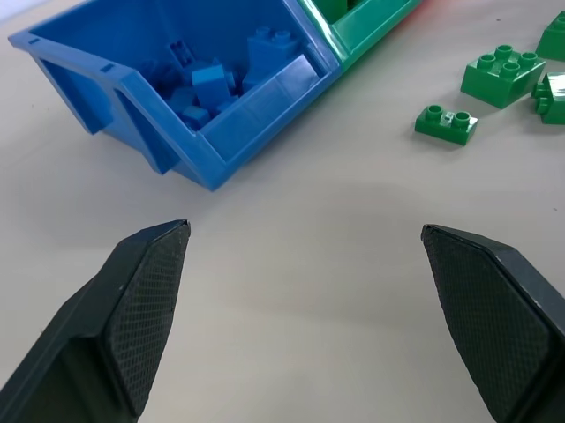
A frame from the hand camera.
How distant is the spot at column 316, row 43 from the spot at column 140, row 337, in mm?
202
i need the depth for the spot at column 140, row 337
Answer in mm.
67
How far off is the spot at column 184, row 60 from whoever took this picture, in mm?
279
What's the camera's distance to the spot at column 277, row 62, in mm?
219
